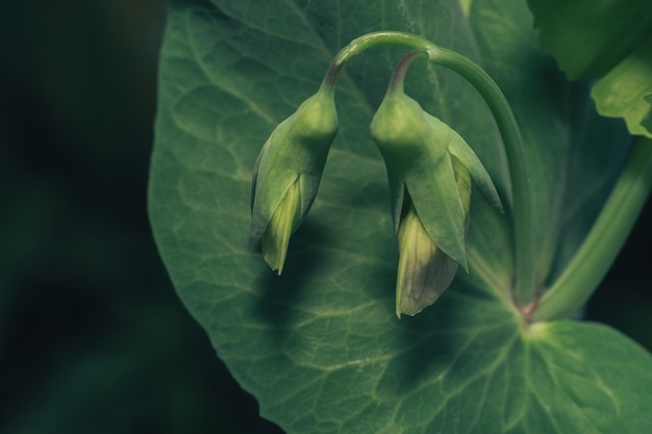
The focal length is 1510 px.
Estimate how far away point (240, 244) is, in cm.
14.6
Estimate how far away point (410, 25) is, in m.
0.14
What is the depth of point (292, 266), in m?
0.14
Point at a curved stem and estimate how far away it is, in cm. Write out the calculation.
Location: (503, 127)
Endpoints: (399, 31), (534, 294)
Size in pixels = √((534 − 399)² + (294 − 31)²) = 296 px
Actual size ≈ 2.6 cm
Depth = focal length × actual size / size in pixels = 1510 × 2.6 / 296 = 13.3 cm
